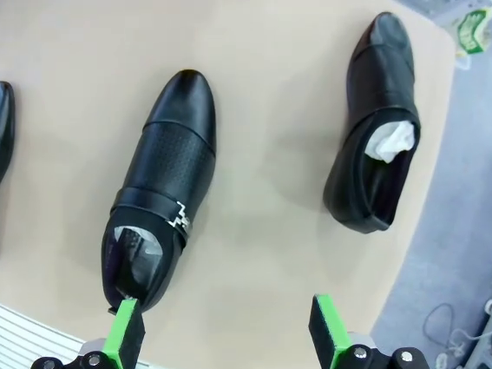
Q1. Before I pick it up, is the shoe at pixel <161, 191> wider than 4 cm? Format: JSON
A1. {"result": true}

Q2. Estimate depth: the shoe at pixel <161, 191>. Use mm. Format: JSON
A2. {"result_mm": 297}

